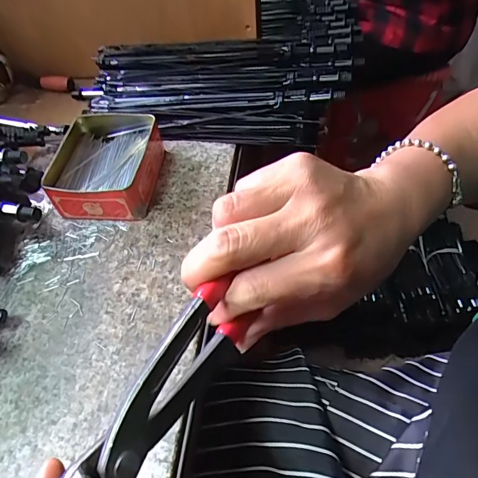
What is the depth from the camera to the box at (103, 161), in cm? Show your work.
Edges: (46, 169), (161, 168)
True size parallel to the image plane ≈ 12.5 cm
Apparent size = √((161 − 46)² + (169 − 168)²) = 115 px
Focal length ≈ 390 px
Distance = focal length × true size / apparent size = 390 × 12.5 / 115 = 42.4 cm
